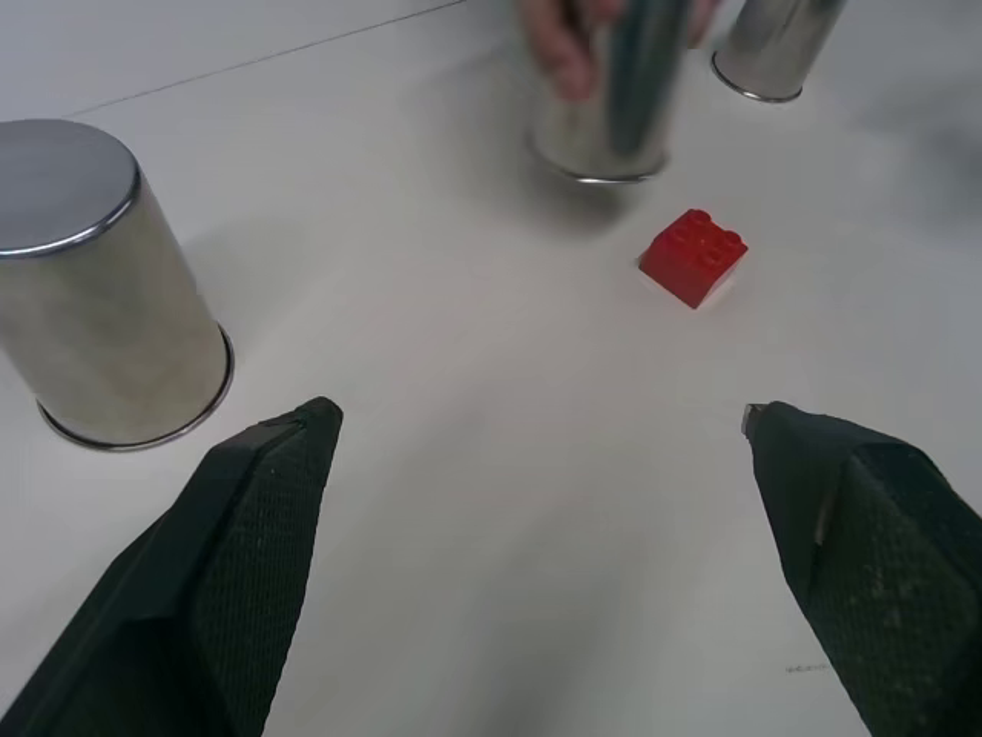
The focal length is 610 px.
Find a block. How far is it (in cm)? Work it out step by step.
Location: (691, 260)
Opposite edges: (668, 289), (715, 224)
Size in the image = √((715 − 668)² + (289 − 224)²) = 80 px
Physical size ≈ 3.5 cm
Distance from the camera = focal length × physical size / size in the image = 610 × 3.5 / 80 = 26.7 cm
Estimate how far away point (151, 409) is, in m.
0.191
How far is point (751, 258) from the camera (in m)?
0.288
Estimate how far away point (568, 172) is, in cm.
26.1
